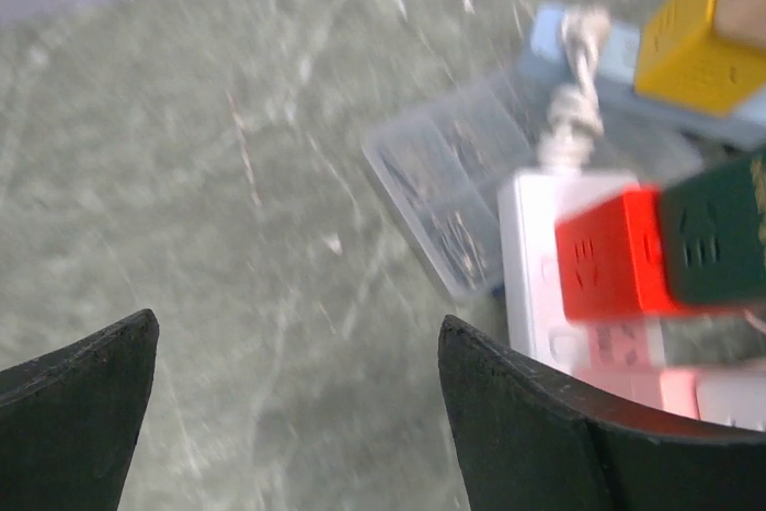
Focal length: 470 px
Suppose both were swapped for identical balls at the same spots. Which ball would appear tinier, the plug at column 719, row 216 or the white power strip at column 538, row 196?
The white power strip
A laser rangefinder at the camera fires one pulse that strikes both the yellow cube adapter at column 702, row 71 and the plug. Does the reflection off the yellow cube adapter come back earlier?
No
Of the two ends of the x-interval covering the white power strip and the yellow cube adapter, which, left or right, is set by the white power strip?
Left
If the robot clears objects from left to right in the image, which does it pick first, the plug or the white power strip?
The white power strip
To centre the plug in a zoomed-in view, which direction should the view window pan, right or left?
Right
